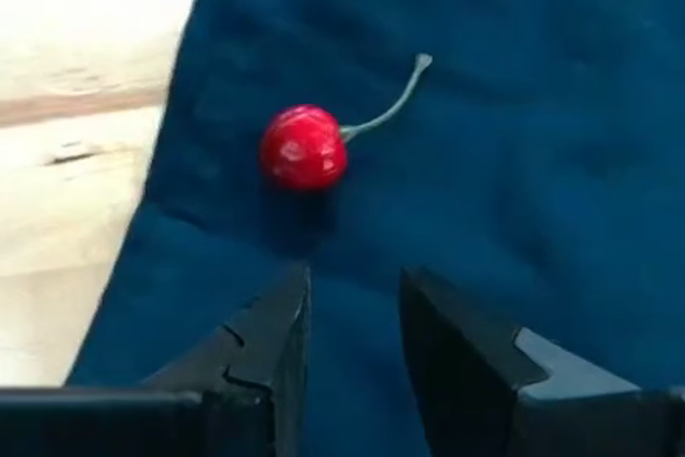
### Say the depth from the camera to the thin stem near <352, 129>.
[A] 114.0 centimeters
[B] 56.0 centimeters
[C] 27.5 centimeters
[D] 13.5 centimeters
D

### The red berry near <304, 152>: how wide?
2.1 centimeters

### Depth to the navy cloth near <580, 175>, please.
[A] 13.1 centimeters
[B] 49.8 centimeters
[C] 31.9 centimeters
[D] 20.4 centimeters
A

